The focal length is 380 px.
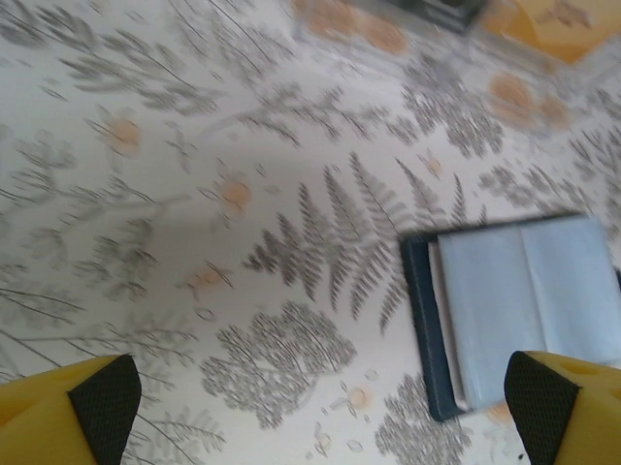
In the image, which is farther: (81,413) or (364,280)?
(364,280)

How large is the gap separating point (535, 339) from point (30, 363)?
0.257m

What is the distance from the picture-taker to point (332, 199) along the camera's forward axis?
0.207 metres

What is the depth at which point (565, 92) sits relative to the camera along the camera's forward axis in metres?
0.291

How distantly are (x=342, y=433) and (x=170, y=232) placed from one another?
0.129m

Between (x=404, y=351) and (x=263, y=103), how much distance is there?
15.5 cm

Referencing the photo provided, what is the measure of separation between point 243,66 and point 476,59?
0.164 m

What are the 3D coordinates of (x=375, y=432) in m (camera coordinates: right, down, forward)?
(0.031, 0.102, 0.192)

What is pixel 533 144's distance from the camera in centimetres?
26.9

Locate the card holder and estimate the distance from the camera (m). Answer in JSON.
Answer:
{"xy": [525, 300], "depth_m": 0.227}

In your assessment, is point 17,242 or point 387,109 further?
point 387,109

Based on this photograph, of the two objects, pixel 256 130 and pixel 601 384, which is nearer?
pixel 601 384

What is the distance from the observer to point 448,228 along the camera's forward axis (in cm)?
23.1

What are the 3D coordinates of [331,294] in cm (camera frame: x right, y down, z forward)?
(0.9, 3.2, 19.7)

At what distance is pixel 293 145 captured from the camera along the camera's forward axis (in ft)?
0.672

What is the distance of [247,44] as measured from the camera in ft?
0.676

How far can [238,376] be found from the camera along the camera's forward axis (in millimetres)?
175

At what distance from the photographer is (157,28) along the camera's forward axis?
7.49 inches
